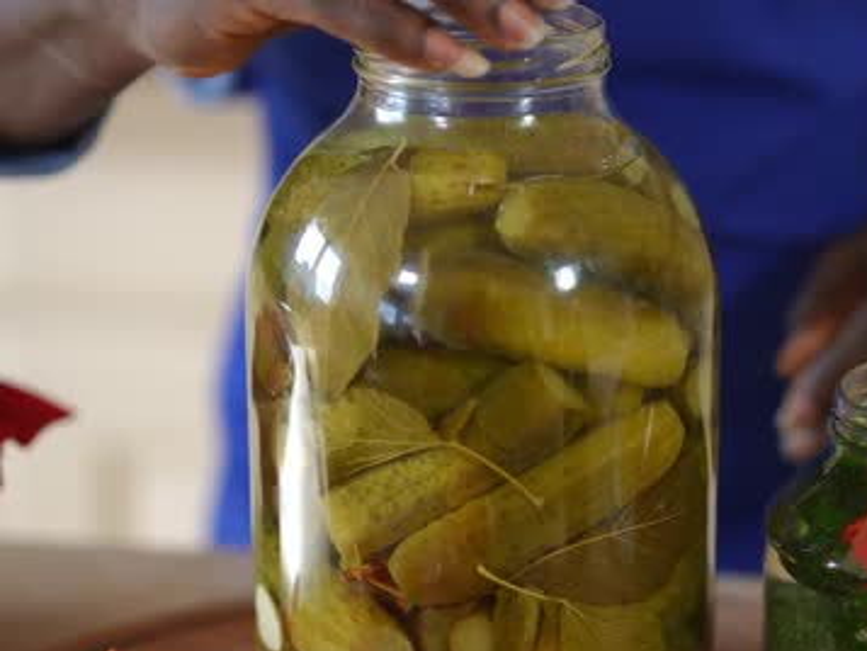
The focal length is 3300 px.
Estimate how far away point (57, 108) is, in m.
1.223
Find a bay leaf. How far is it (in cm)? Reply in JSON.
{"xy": [348, 268], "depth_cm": 103.9}
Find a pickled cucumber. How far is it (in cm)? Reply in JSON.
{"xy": [545, 525], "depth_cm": 105.0}
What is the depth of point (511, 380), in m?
1.033
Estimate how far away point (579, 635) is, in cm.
106.0
